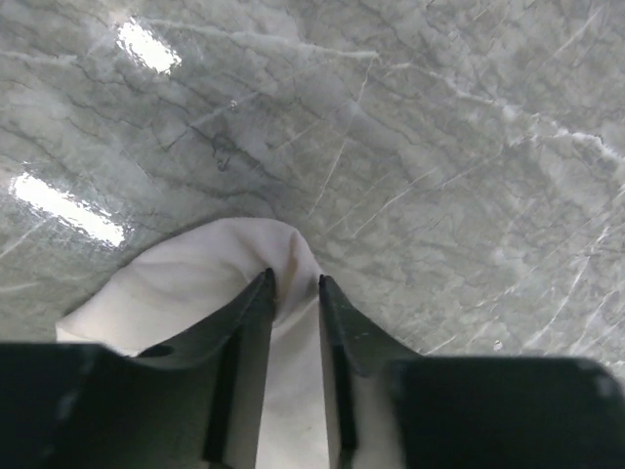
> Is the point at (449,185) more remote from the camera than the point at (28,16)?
yes
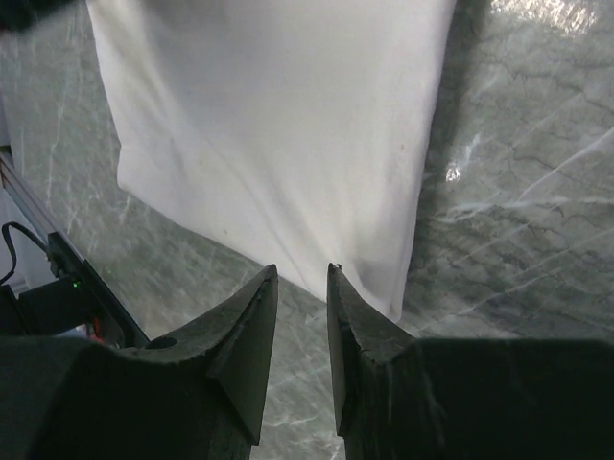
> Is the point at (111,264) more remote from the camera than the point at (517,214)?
yes
